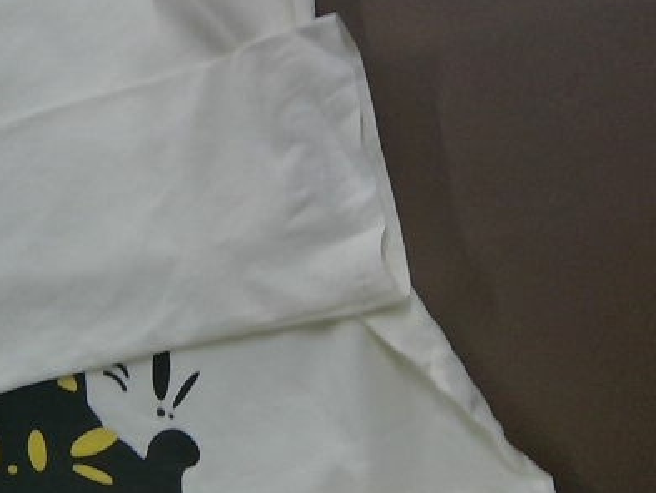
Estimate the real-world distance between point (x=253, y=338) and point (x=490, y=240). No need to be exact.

~11 cm

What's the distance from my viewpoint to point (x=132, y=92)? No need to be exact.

~35 cm

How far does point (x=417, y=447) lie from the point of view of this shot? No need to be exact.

~33 cm

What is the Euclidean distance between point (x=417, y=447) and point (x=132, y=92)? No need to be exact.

~20 cm

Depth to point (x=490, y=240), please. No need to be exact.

~32 cm

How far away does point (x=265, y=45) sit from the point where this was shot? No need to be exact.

~33 cm

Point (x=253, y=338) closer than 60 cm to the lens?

yes

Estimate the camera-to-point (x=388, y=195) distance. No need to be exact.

~33 cm

